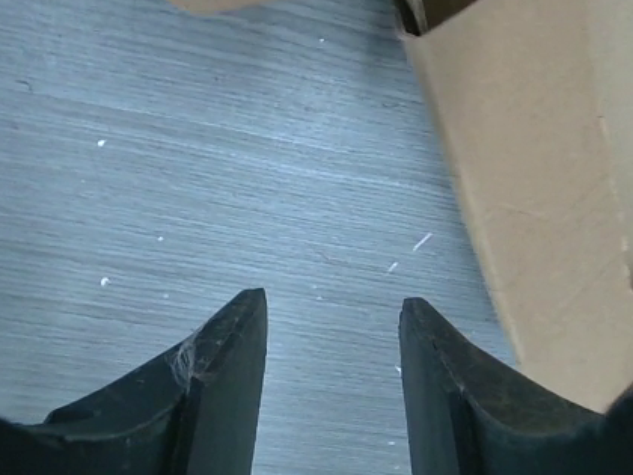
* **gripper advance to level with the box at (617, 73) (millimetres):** 94
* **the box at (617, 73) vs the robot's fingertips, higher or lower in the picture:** higher
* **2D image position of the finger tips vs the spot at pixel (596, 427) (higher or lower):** higher
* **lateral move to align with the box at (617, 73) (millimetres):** right by 102
